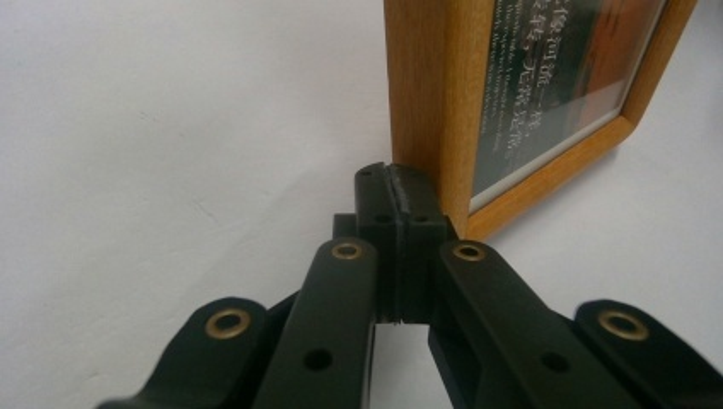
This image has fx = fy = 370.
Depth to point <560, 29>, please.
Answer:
Roughly 10.2 cm from the viewpoint.
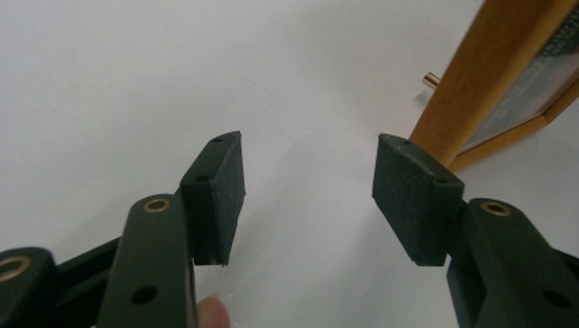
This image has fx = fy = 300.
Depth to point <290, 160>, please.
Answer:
Roughly 15.9 cm from the viewpoint.
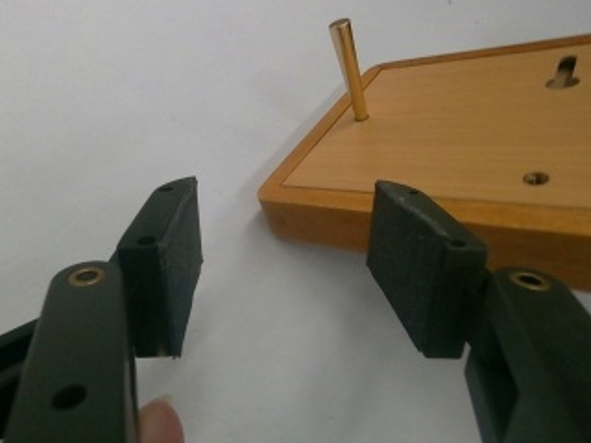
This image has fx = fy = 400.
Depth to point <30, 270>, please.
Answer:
Roughly 12.5 cm from the viewpoint.
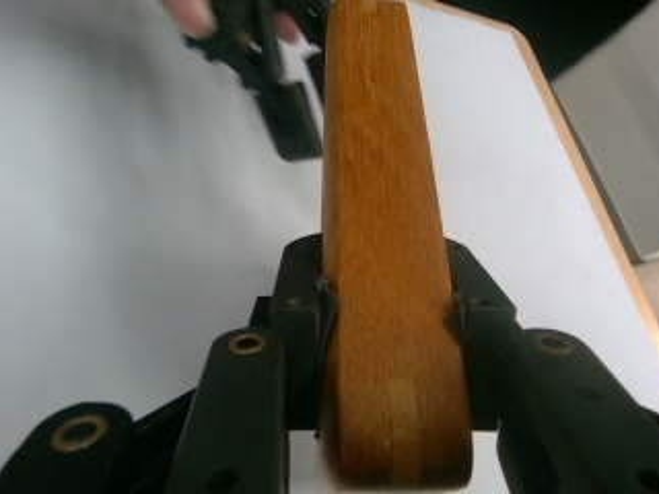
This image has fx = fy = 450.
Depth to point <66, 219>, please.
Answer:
Roughly 21.6 cm from the viewpoint.
